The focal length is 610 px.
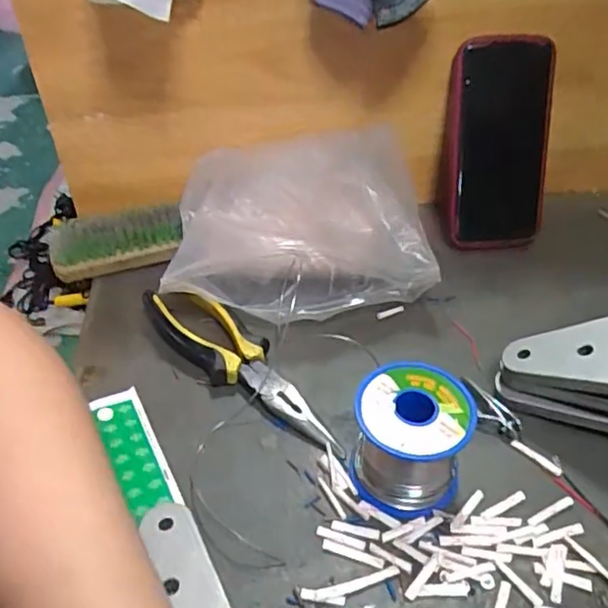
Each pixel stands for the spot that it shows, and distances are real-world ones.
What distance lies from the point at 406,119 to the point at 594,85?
18.2 centimetres

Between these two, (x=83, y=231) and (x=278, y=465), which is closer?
(x=278, y=465)

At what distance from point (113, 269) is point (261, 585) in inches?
11.86

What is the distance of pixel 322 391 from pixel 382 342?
0.066 metres

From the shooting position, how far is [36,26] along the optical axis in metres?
0.452

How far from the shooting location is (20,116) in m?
2.553

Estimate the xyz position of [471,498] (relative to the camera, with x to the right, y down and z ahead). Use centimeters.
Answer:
(9.9, 11.5, 36.0)

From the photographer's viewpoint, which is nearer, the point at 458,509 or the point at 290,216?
the point at 458,509

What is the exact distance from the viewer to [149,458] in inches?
15.06

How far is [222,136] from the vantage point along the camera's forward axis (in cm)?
52.8

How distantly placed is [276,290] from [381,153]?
14.1 cm

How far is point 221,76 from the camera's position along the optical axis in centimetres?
48.8

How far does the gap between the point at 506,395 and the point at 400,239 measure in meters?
0.146

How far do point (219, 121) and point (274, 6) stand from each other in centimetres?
10.5

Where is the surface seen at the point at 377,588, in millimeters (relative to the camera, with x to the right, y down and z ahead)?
(39, 151, 323)

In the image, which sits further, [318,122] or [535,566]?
[318,122]

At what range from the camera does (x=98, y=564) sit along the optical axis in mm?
215

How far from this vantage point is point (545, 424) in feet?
1.320

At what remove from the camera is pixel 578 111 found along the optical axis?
0.567 metres

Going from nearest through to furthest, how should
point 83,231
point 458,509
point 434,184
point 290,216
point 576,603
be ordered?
point 576,603
point 458,509
point 290,216
point 83,231
point 434,184

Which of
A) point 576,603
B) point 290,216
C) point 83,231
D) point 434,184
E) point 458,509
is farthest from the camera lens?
point 434,184

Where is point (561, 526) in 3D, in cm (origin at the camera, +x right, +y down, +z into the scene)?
(14.7, 12.7, 34.8)

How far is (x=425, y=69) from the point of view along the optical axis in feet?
1.618
